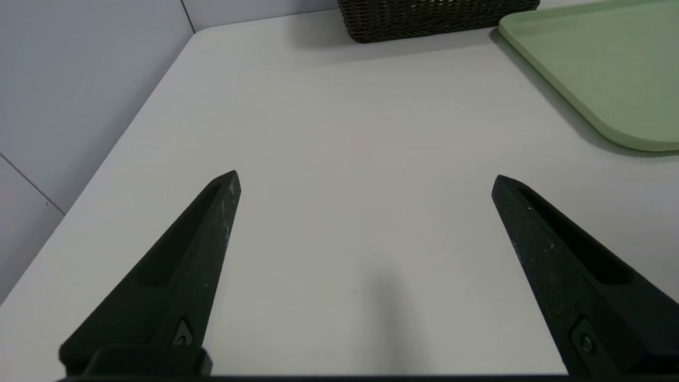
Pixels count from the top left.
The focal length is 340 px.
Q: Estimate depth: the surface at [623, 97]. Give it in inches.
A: Approx. 11.4 inches.
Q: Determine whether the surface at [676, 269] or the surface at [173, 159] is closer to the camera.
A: The surface at [676, 269].
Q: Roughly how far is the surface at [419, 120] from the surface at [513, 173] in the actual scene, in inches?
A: Approx. 3.8 inches.
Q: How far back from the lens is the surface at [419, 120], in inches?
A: Approx. 12.0 inches.
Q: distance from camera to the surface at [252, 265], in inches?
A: Approx. 8.5 inches.
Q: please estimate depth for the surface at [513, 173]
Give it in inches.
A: Approx. 9.7 inches.
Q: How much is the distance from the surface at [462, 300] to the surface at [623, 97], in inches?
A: Approx. 9.8 inches.
